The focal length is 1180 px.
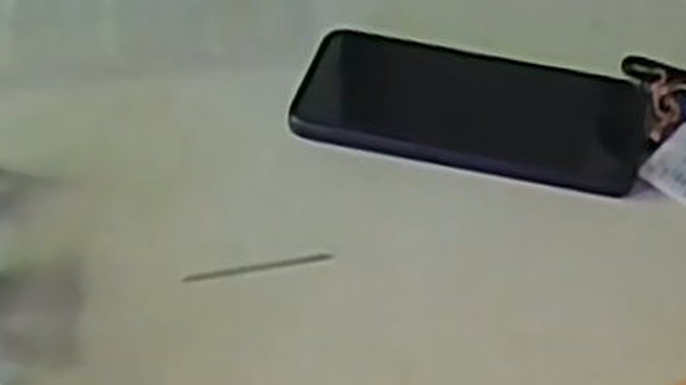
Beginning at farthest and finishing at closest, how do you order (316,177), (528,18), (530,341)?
(528,18) > (316,177) > (530,341)

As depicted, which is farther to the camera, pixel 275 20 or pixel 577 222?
pixel 275 20

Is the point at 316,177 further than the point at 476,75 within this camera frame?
No

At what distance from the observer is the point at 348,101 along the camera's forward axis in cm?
62.9

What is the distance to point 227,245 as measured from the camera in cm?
50.6

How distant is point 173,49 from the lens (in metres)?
0.607

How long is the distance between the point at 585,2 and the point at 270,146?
24.4 cm

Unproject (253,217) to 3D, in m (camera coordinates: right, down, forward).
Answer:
(-0.038, 0.011, 0.519)

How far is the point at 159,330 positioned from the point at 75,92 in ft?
0.496

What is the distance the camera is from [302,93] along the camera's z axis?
0.627m

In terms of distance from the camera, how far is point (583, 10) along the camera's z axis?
70.4 centimetres

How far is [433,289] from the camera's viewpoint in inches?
19.71

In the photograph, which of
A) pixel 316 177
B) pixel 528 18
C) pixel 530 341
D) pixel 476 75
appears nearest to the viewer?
pixel 530 341

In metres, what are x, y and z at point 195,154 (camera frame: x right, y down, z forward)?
(-0.065, -0.017, 0.538)

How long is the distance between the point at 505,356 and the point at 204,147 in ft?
0.541

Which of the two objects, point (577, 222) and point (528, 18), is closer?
point (577, 222)

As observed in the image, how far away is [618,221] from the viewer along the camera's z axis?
1.729 feet

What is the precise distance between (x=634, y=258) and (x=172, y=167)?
208 millimetres

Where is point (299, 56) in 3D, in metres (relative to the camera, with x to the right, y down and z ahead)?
(-0.022, -0.072, 0.630)

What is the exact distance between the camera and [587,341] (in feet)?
1.622

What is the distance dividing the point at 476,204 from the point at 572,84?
9.9 centimetres

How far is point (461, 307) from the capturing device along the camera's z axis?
19.49 inches

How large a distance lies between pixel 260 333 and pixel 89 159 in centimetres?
12.2
